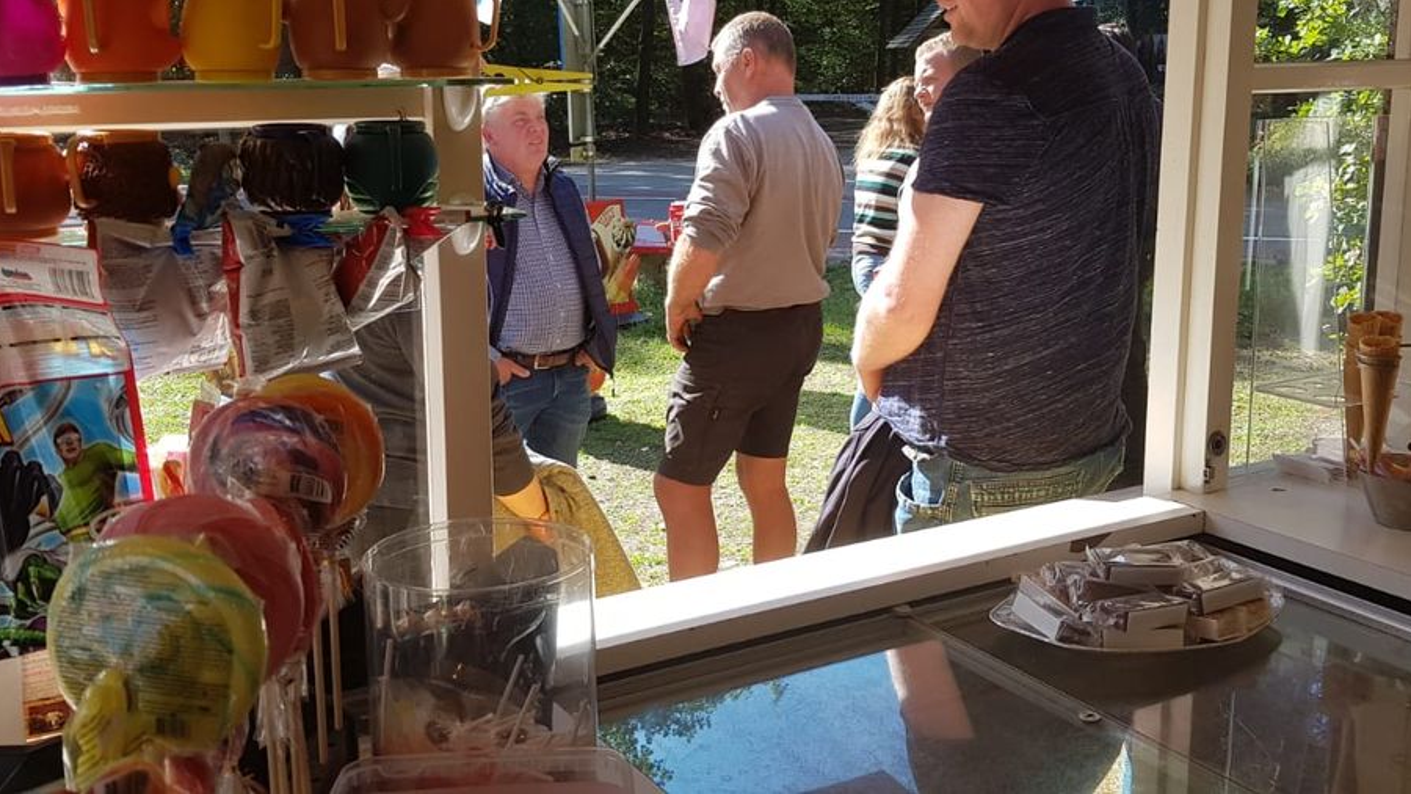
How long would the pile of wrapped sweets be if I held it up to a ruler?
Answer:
0.21 meters.
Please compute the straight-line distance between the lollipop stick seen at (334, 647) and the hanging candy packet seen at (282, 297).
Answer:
0.23 meters.
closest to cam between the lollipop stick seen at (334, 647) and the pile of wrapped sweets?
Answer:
The lollipop stick.
